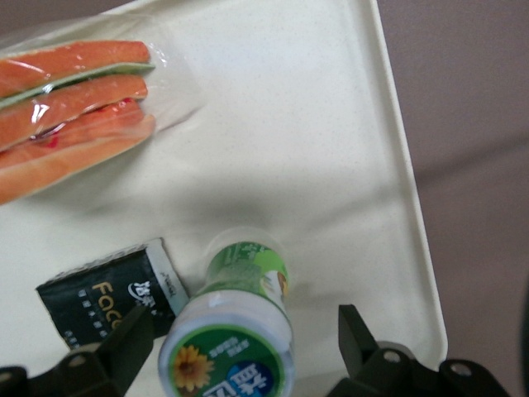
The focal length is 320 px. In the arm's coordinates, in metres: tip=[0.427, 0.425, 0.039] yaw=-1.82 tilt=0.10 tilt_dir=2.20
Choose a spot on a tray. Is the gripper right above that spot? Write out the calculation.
Tray: at (293, 152)
Spot straight below the gripper: (248, 308)
Offset right in the image ~ 0.023 m
Offset up in the image ~ 0.072 m
Image right, in the arm's axes = (cos(yaw), sin(yaw)) = (cos(-1.82), sin(-1.82)) = (-0.247, -0.969)
Image up, in the arm's axes = (-sin(yaw), cos(yaw)) = (0.969, -0.247)
Move = offset right * image right + offset up * image up = 0.023 * (-0.247, -0.969) + 0.072 * (0.969, -0.247) = (0.064, -0.040) m
Target = tip + move = (0.427, 0.425) + (0.064, -0.040) = (0.491, 0.385) m
Distance to move = sqrt(0.064**2 + (-0.040)**2) = 0.075 m
Lined up (within 0.02 m)? 0.075 >= 0.02, so no
